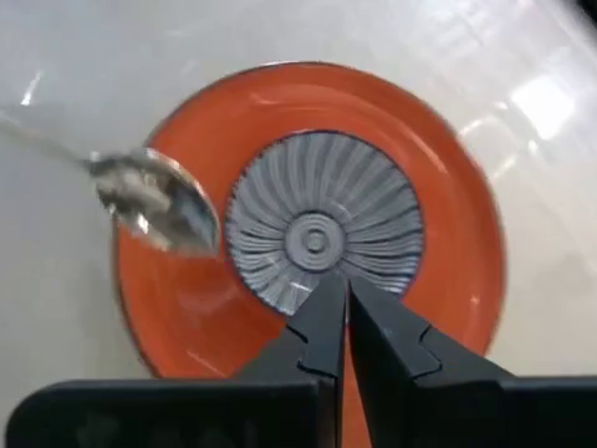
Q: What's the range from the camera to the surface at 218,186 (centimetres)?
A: 30.0 centimetres.
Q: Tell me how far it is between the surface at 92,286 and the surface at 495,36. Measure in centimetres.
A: 42.1 centimetres.
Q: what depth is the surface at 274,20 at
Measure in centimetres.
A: 35.8 centimetres.
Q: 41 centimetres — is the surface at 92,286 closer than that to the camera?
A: Yes.
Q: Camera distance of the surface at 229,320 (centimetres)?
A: 27.3 centimetres.
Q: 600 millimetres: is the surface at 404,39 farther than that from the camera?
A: No.
